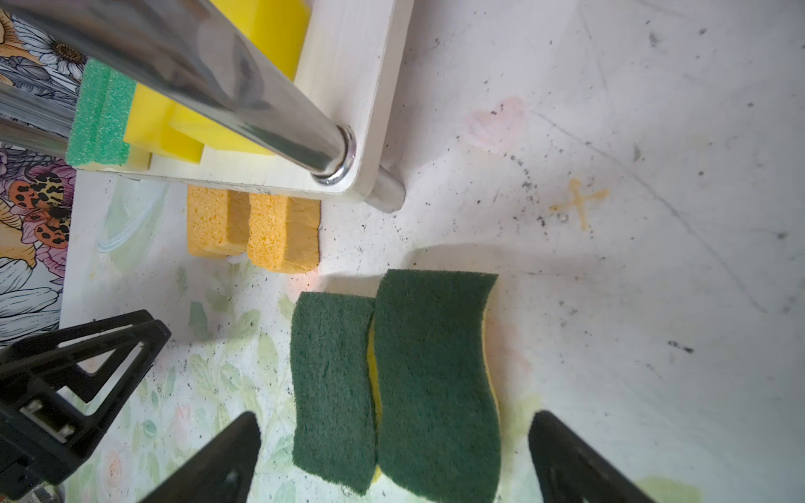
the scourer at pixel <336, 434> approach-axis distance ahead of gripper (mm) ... 53
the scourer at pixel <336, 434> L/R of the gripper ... left
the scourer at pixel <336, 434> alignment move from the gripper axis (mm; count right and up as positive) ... -35, -80
